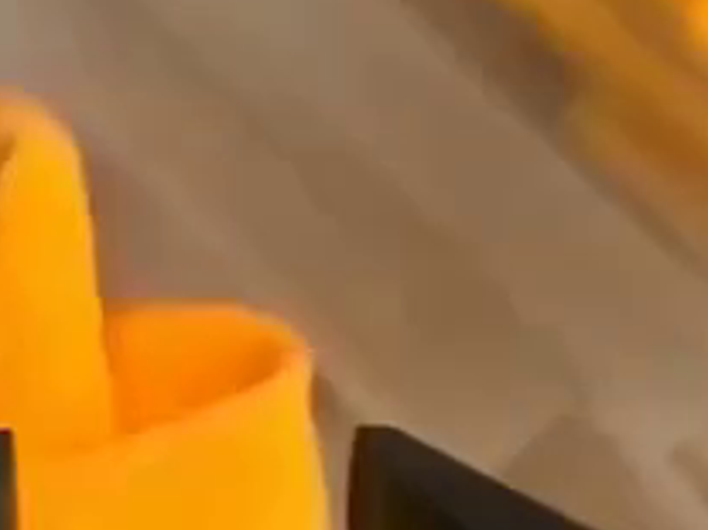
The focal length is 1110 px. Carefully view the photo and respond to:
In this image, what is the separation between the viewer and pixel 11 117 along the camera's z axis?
9.09 inches

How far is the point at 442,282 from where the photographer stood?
10.77 inches

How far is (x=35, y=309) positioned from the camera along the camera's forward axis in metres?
0.219

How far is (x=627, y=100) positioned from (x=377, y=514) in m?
0.167

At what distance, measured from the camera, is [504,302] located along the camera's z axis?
276 mm

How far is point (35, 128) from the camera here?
0.744 ft

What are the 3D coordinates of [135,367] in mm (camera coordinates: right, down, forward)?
(-48, 23, 240)

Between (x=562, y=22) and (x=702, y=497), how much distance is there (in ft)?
0.373

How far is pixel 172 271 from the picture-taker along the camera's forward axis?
0.263 meters

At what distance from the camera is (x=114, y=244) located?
0.261 m

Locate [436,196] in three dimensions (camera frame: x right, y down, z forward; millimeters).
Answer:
(17, -16, 275)

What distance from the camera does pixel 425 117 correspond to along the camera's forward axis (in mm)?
277

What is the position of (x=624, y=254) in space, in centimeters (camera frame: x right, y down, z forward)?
(6.0, -0.2, 28.2)

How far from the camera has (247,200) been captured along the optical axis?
26.8cm
